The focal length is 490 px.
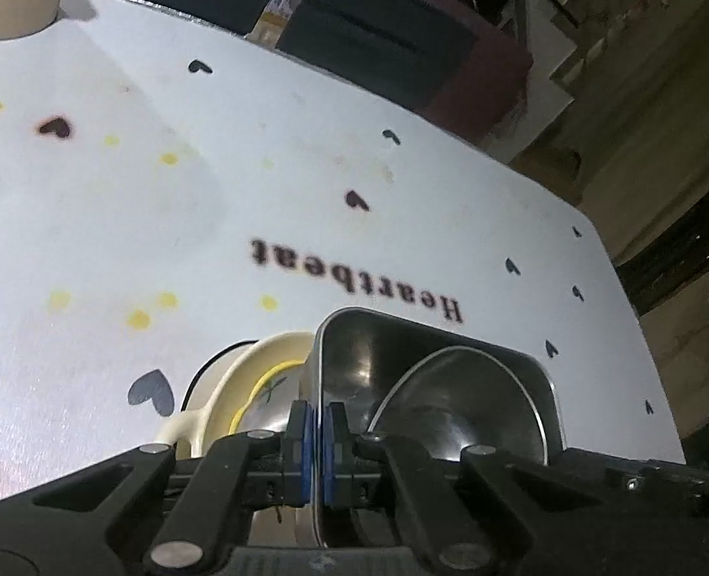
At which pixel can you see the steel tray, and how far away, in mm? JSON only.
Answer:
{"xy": [354, 356], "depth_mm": 214}

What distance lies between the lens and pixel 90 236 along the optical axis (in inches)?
11.53

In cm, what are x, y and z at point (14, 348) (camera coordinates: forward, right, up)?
(22.4, -18.9, -3.3)

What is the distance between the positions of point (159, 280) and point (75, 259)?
5.9 cm

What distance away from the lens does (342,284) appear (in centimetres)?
40.2

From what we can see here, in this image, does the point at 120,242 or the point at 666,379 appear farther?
the point at 666,379

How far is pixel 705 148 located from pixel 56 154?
2912 mm

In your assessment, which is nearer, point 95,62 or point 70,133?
point 70,133

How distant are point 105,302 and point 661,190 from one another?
114.48 inches

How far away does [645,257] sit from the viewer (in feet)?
8.18

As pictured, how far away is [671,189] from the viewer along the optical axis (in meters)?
2.33

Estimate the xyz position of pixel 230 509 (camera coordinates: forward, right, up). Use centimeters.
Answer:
(7.1, -2.0, -3.6)

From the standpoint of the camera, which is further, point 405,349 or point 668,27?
point 668,27

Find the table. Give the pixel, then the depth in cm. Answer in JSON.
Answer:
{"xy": [61, 214], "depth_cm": 28.7}

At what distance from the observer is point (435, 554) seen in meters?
0.06

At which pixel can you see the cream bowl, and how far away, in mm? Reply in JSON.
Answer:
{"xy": [251, 378], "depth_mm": 234}

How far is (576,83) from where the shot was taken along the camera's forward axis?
2.26 m

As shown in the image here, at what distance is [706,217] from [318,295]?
8.753 feet

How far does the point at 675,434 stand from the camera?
0.65 meters

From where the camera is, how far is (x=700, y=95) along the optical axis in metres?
2.13
